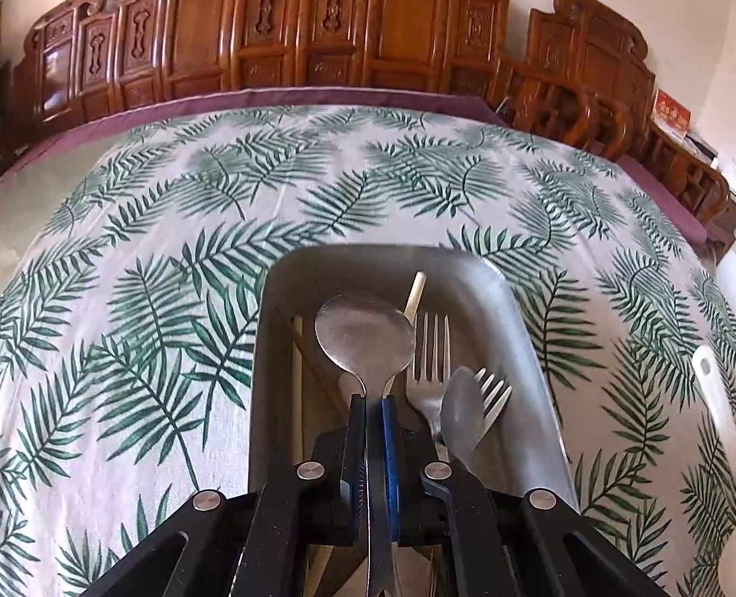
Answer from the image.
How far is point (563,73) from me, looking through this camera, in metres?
0.907 metres
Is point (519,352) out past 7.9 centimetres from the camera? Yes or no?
Yes
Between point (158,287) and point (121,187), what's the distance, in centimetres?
20.3 centimetres
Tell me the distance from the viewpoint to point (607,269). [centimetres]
27.9 centimetres
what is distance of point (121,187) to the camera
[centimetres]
29.5 centimetres
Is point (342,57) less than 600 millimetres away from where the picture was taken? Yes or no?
No
